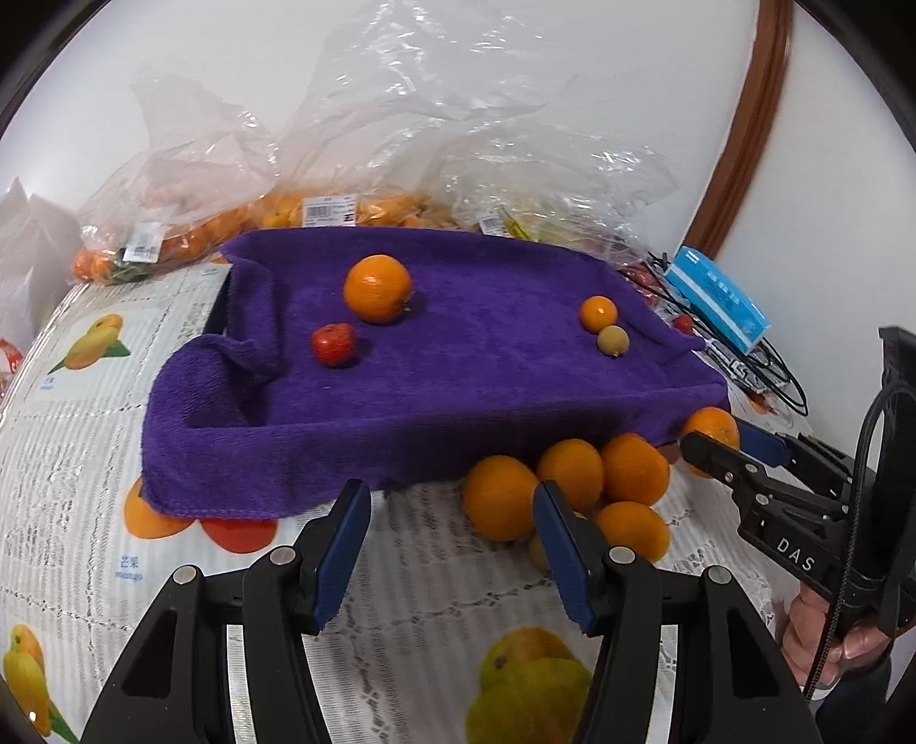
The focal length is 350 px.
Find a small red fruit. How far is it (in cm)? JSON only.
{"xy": [332, 342], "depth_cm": 17.2}
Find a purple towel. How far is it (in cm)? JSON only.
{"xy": [491, 365], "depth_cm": 21.3}
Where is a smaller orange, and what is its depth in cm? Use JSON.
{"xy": [596, 313], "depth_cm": 25.8}
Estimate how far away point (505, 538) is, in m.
0.130
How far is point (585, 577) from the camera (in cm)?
6.7
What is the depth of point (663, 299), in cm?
35.4
